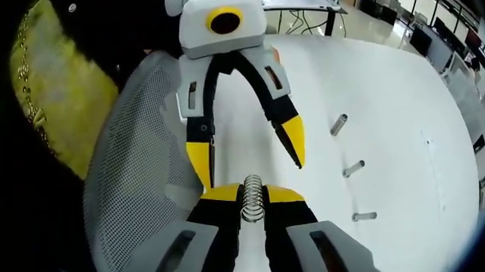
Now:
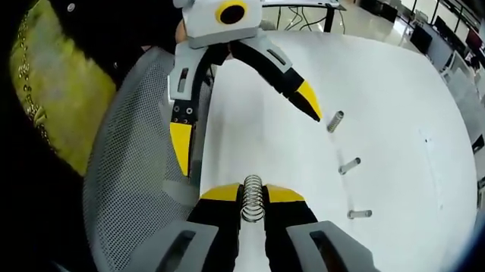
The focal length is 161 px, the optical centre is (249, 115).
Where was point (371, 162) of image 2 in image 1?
[374, 165]
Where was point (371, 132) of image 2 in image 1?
[374, 135]
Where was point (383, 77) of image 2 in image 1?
[384, 79]
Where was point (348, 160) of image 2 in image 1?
[352, 163]
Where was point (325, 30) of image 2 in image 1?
[326, 34]
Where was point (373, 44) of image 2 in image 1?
[373, 46]
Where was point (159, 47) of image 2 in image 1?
[161, 50]
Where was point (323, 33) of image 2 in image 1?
[324, 37]
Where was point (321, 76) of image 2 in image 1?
[323, 80]
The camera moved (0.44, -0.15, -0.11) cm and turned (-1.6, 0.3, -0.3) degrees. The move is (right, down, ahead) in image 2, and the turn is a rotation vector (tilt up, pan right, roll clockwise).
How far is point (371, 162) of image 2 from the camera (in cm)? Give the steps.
In image 1: (374, 165)
Lens distortion: too large to triangulate
Depth by eye ≈ 24.5 cm
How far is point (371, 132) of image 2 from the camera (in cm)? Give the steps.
In image 1: (374, 135)
Lens distortion: too large to triangulate
Depth by eye ≈ 28.0 cm
